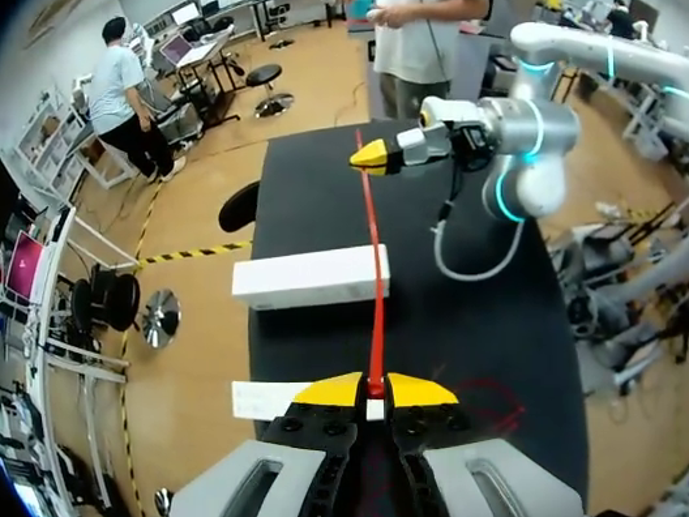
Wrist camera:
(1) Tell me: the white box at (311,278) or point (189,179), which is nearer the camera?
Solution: the white box at (311,278)
